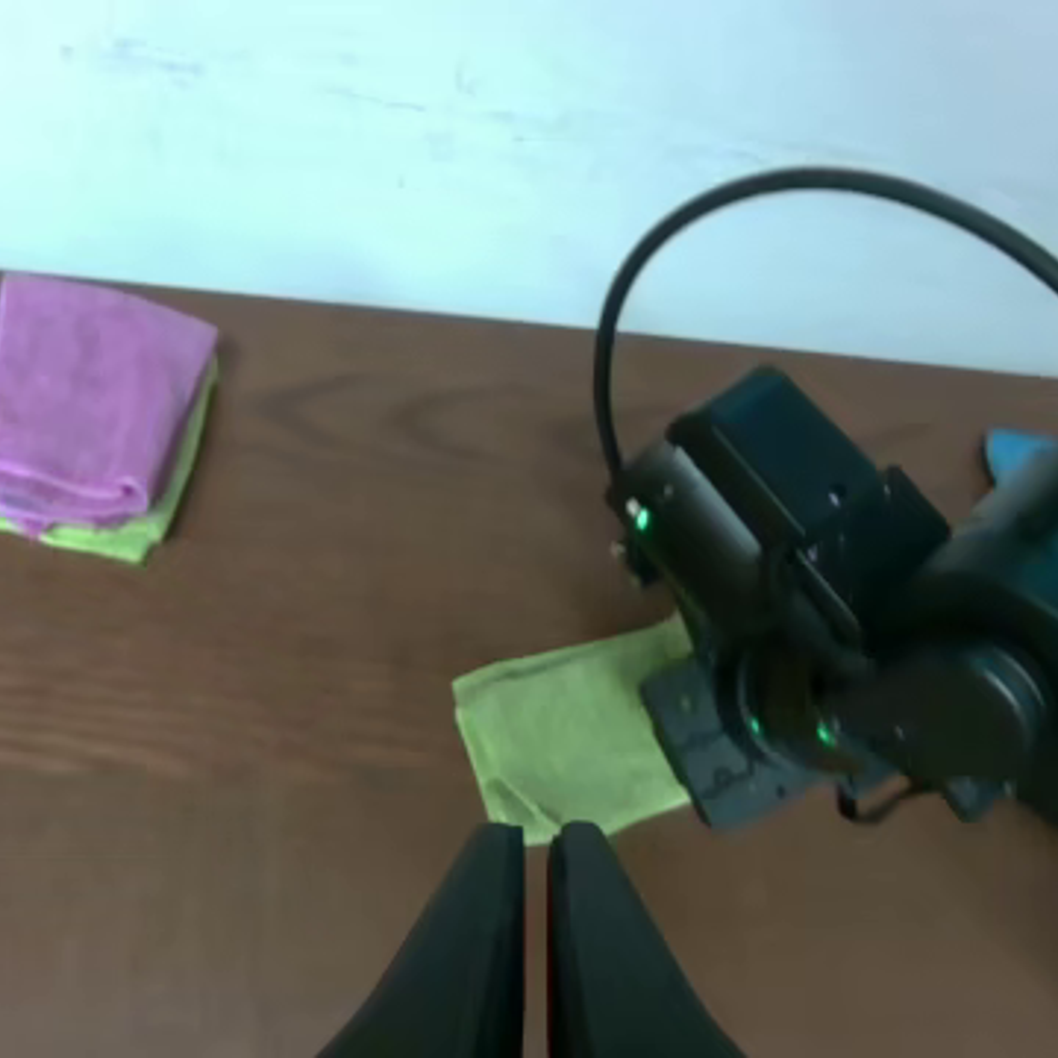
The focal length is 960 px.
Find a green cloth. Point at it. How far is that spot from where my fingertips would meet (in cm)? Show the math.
Where the fingertips would meet: at (517, 869), depth ≈ 9.5 cm
Green cloth: at (553, 718), depth ≈ 53.8 cm
Ahead = object depth - fingertip depth = 53.8 - 9.5 = 44.3 cm
Right of the fingertips ≈ 1.6 cm
Down from the fingertips ≈ 7.1 cm
Straight-line distance = √(ahead² + right² + down²) = √(44.3² + 1.6² + 7.1²) = 44.9 cm
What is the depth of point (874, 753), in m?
0.25
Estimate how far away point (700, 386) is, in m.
0.72
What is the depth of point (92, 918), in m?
0.45
